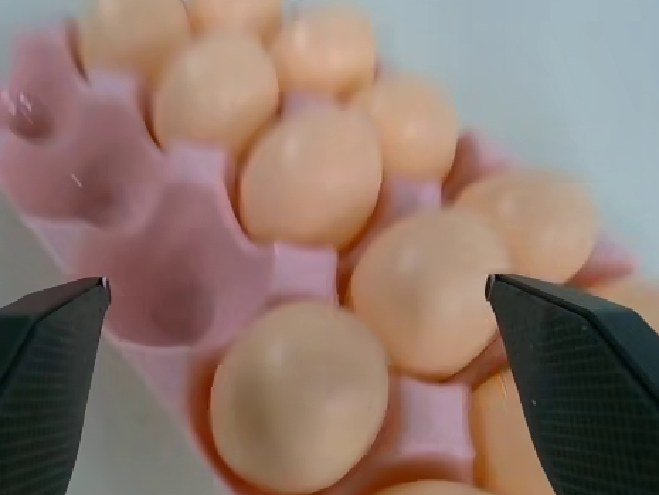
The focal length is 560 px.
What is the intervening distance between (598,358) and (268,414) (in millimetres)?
78

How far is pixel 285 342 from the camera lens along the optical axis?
0.131 metres

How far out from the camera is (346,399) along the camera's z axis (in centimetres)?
12.8

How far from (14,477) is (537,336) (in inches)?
2.94

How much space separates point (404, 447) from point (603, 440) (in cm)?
7.3

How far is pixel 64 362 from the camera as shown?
77 mm

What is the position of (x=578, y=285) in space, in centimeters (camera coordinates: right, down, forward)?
(7.7, 1.2, 18.2)

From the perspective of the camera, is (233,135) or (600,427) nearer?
(600,427)

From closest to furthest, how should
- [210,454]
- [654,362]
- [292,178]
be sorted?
1. [654,362]
2. [210,454]
3. [292,178]

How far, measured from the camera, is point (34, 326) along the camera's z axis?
0.068 m

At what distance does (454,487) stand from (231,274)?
3.10 inches

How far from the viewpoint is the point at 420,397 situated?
0.470 ft

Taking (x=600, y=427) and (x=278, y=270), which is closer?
(x=600, y=427)

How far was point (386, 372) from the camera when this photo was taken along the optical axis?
0.135 metres

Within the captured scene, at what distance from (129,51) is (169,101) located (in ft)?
0.110

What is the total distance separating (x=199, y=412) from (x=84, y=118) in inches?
4.68

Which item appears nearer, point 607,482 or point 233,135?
point 607,482

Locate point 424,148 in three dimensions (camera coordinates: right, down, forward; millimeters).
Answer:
(31, -33, 191)

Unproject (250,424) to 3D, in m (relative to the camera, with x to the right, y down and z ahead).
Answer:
(-0.019, 0.042, 0.130)

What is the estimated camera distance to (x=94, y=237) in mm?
166

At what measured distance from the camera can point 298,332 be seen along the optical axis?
0.430ft

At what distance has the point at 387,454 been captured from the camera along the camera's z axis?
0.138 meters

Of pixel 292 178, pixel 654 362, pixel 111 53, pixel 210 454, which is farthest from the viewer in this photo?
pixel 111 53
